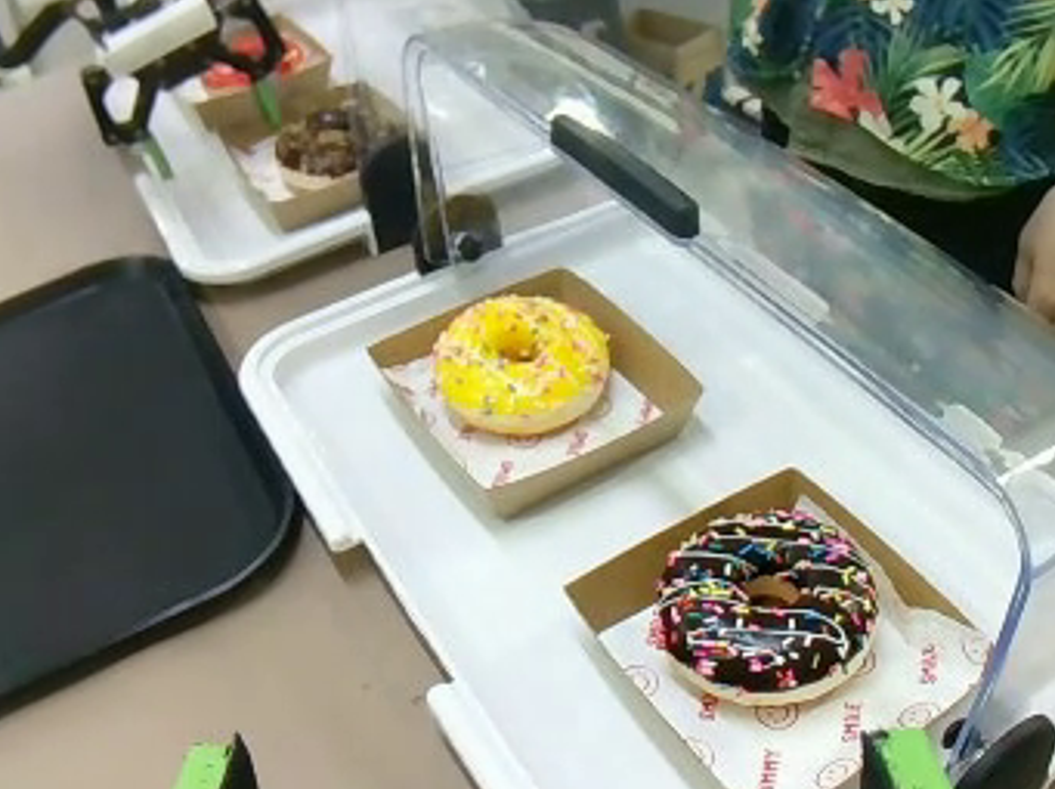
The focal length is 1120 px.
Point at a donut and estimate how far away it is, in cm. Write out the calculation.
Position in the image: (768, 598)
Edges: (657, 607), (877, 607)
Size in the image = 877 − 657 = 220 px
Actual size ≈ 9.2 cm
Distance from the camera = focal length × actual size / size in the image = 1120 × 9.2 / 220 = 46.8 cm
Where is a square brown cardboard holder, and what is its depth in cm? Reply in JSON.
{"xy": [638, 354], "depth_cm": 61.0}
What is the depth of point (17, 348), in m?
0.682
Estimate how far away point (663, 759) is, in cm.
44.7
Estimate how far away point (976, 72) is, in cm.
65.2
